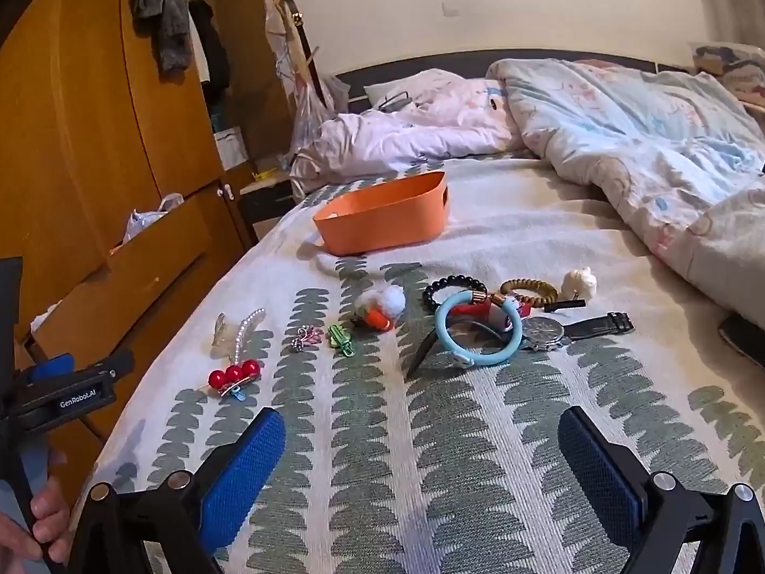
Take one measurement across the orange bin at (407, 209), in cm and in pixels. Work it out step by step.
Actual size: about 18.9 cm
Edges: (317, 228), (447, 202)
Size in the image = sqrt((447 - 317)^2 + (228 - 202)^2) = 133 px
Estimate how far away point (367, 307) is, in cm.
31.0
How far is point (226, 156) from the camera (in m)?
1.426
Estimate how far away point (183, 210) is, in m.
0.934
